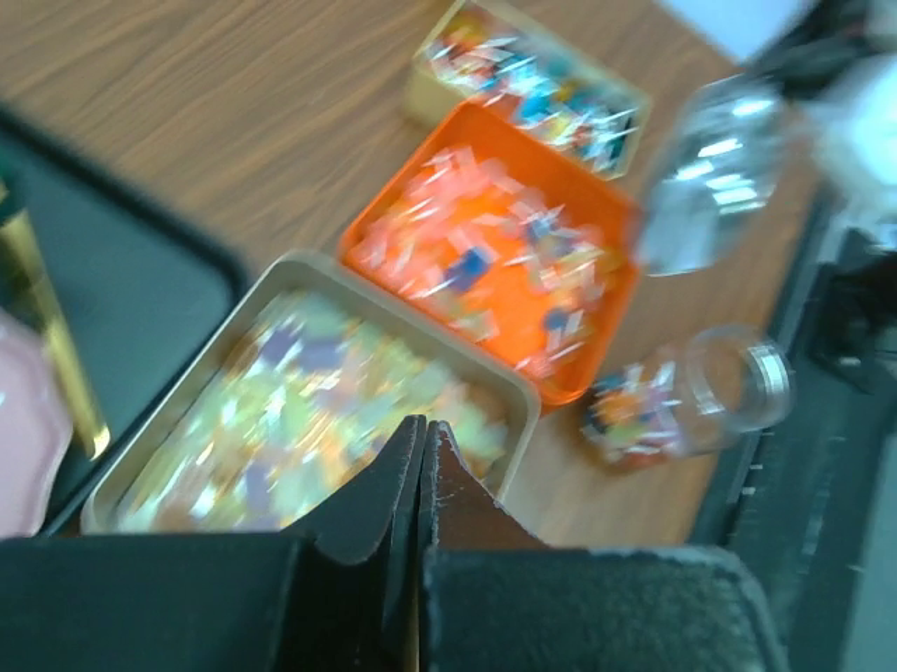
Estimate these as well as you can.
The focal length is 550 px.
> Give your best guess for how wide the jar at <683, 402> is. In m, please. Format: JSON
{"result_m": 0.072}
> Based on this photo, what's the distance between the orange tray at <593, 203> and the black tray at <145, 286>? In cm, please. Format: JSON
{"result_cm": 33.5}
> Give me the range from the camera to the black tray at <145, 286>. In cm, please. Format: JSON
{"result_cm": 34.4}
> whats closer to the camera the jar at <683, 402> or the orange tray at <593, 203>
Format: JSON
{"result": "jar"}
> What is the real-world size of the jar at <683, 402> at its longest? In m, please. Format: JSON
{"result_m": 0.137}
